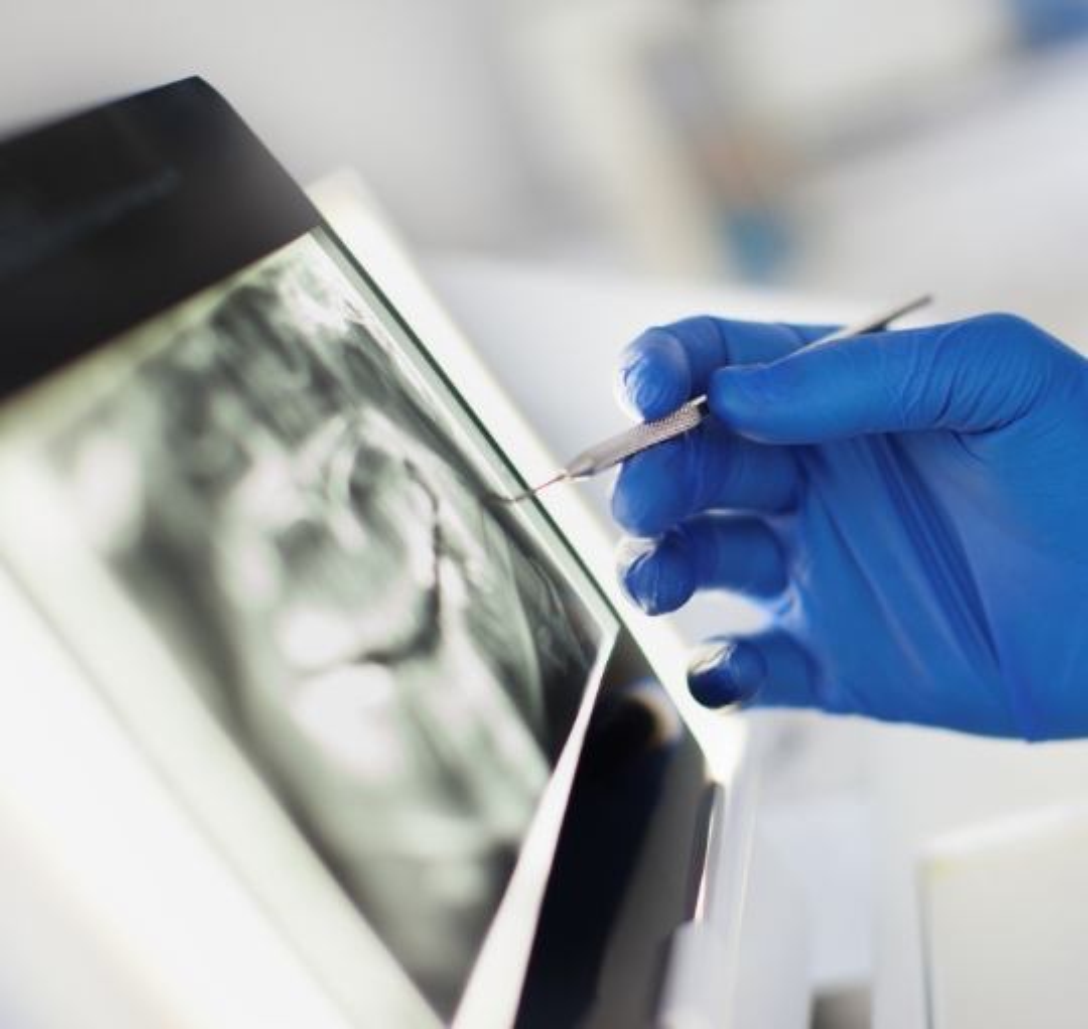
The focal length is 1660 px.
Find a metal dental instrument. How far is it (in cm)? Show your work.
Pixel: (686, 415)
Endpoints: (508, 500), (927, 295)
Size in the image = √((927 - 508)² + (500 - 295)²) = 466 px
True size ≈ 10.5 cm
Depth = focal length · true size / size in the image = 1660 · 10.5 / 466 = 37.4 cm
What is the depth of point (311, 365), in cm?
33.7
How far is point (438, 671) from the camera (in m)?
0.331
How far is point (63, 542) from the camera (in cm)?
27.6
